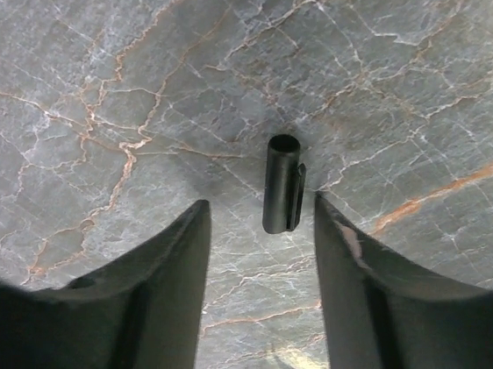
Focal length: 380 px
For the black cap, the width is 1.4 cm.
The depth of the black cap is 13.6 cm.
